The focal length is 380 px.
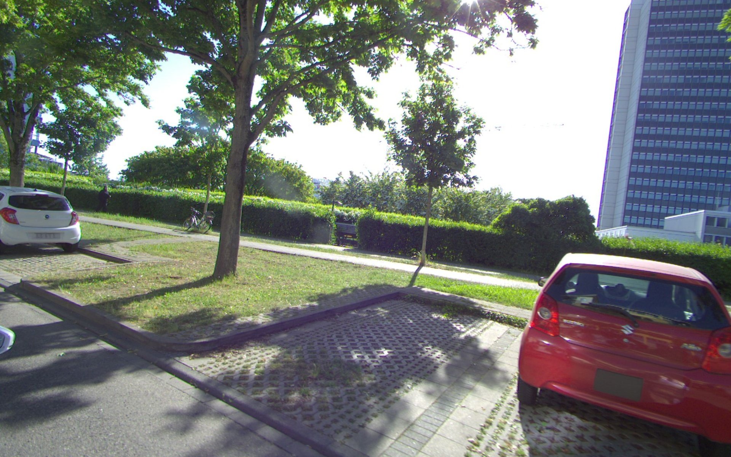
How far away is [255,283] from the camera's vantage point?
25.1 feet

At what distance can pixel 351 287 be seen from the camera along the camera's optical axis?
26.6ft

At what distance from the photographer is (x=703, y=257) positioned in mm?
13458

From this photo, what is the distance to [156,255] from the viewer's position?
397 inches

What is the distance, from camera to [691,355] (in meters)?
2.81

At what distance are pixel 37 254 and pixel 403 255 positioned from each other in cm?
1221

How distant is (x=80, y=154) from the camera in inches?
781

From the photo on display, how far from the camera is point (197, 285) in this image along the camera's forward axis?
689cm

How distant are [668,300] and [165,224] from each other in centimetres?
1907

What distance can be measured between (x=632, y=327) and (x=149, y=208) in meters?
25.2

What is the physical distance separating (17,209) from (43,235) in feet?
2.84

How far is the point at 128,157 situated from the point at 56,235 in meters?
43.9

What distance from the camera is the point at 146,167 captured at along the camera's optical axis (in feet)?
134

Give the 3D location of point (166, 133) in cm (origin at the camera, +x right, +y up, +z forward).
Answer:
(-808, 407, 1515)

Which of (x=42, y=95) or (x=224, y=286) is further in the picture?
(x=42, y=95)

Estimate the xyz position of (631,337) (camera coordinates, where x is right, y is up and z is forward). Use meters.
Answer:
(2.08, -0.75, 2.97)

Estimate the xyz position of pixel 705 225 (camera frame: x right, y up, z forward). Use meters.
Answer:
(62.28, 2.37, 69.11)

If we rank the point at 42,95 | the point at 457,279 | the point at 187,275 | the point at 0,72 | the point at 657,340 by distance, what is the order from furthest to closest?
the point at 42,95
the point at 0,72
the point at 457,279
the point at 187,275
the point at 657,340

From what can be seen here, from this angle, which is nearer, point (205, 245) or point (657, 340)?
point (657, 340)

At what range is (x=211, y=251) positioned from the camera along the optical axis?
38.0 ft

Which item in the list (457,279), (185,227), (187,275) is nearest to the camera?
(187,275)

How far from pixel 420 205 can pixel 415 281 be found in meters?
23.6

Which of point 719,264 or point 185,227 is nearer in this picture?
point 719,264
